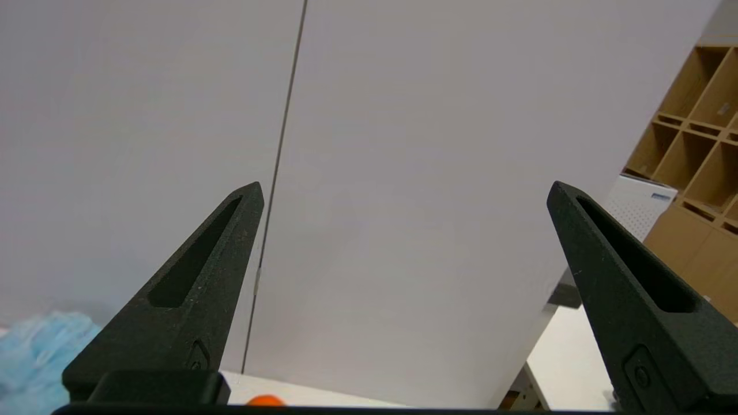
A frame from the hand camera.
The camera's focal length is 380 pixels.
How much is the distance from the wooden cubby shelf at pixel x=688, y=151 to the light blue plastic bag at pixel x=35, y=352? 355 cm
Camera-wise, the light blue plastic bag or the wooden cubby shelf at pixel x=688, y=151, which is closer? the light blue plastic bag
